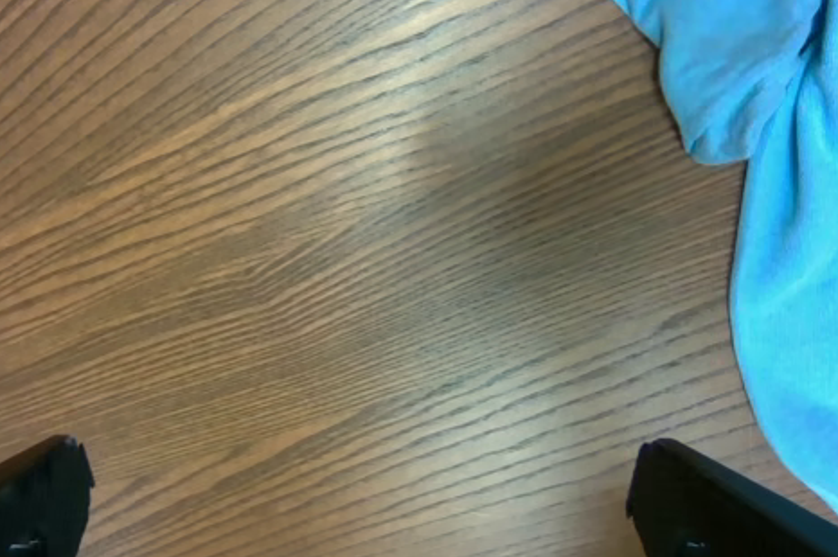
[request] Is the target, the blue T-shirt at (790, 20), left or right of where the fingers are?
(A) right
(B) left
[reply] A
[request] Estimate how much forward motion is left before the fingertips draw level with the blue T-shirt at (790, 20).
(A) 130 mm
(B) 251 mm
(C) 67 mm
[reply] A
